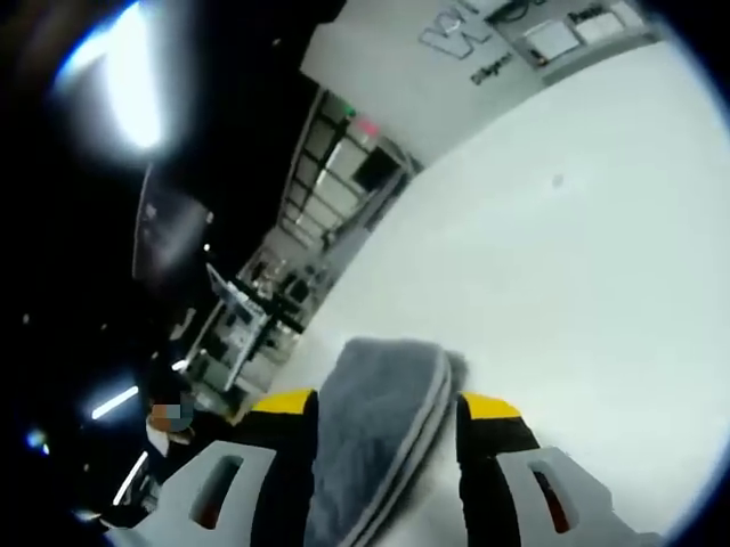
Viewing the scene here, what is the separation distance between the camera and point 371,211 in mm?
2209

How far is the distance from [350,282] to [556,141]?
57.1 cm

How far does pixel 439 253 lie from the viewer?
325 mm

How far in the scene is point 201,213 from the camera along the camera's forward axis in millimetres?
518

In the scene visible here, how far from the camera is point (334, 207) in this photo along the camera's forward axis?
4766 millimetres

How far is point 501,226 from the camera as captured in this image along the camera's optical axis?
24.0cm

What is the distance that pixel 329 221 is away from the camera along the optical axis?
5.209m

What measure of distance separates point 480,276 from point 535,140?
0.296 meters

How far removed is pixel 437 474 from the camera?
4.43 inches

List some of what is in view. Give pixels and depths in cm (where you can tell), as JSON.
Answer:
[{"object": "white tabletop", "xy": [549, 239], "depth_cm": 16.6}, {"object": "towel", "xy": [376, 422]}]

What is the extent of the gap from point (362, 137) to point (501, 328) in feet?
12.415

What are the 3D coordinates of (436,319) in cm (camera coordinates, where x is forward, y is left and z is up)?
(23.2, -5.5, -3.4)

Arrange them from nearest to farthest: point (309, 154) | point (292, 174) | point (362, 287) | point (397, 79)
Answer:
point (362, 287) → point (397, 79) → point (309, 154) → point (292, 174)

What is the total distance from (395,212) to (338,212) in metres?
4.309

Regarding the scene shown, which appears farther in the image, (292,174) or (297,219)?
(297,219)

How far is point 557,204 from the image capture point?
0.178 m

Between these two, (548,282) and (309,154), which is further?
(309,154)

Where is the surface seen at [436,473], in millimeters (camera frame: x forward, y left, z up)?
(113, -34, -117)
